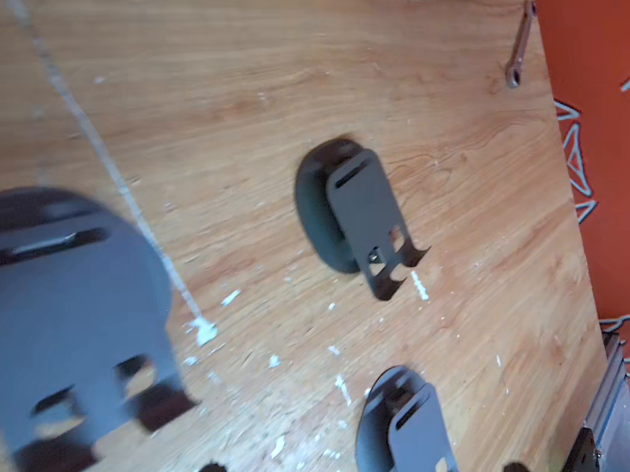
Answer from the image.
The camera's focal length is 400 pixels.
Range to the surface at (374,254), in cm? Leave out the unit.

27.0

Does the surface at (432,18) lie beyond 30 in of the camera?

No.

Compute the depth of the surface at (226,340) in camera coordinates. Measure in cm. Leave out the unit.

21.5

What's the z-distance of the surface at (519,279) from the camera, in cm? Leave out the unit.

41.8

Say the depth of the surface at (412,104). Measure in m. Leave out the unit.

0.331

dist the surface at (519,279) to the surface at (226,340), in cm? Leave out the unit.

34.1

